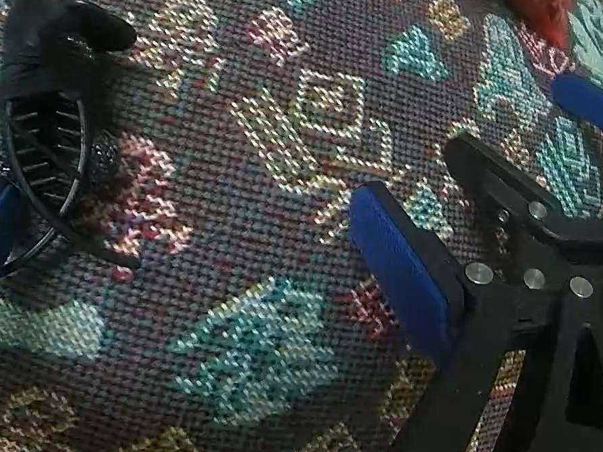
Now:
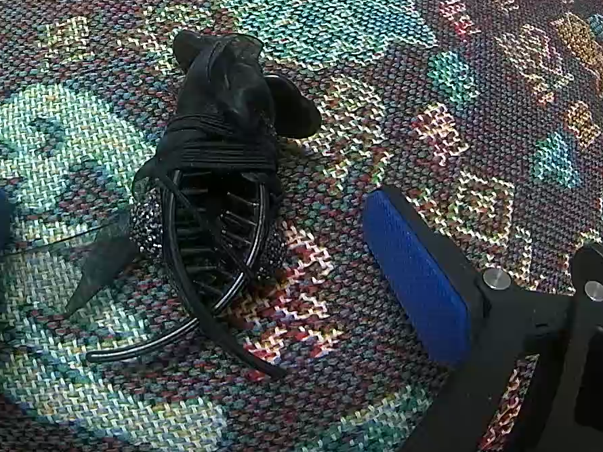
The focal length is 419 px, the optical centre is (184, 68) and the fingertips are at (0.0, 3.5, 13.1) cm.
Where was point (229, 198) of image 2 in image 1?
[59, 115]
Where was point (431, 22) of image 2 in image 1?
out of view
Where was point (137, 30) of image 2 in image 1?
out of view
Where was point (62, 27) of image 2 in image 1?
out of view
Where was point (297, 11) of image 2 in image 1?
out of view
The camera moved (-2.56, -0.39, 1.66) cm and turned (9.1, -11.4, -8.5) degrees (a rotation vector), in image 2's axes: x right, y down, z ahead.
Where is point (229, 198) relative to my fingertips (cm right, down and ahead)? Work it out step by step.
Same point in image 1: (59, 115)
Lens distortion: too large to triangulate
Estimated depth ≈ 9.5 cm
Right of the camera ≈ 1.1 cm
Down from the camera ≈ 3.1 cm
From the fingertips = (right, down, depth) − fingertips = (1.1, 3.1, 9.5) − (0.0, 3.5, 13.1) = (1.1, -0.4, -3.6) cm
Would the fingertips close on that exact spot? maybe
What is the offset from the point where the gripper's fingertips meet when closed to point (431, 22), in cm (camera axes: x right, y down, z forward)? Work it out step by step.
Same point in image 1: out of view, so can't triangulate
Estimated depth ≈ 15.3 cm
Right of the camera ≈ 10.4 cm
Down from the camera ≈ -2.0 cm
From the fingertips = (right, down, depth) − fingertips = (10.4, -2.0, 15.3) − (0.0, 3.5, 13.1) = (10.4, -5.5, 2.2) cm
Would the fingertips close on that exact spot? no
